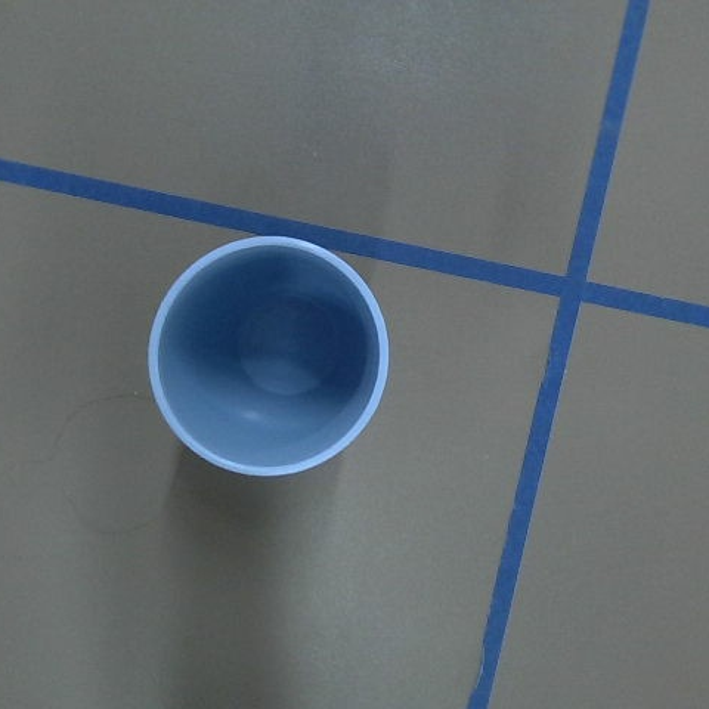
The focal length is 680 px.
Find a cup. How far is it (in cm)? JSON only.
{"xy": [268, 346], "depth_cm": 32.8}
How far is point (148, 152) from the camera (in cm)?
32.3
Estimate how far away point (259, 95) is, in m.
0.322
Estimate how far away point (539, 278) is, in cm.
32.9
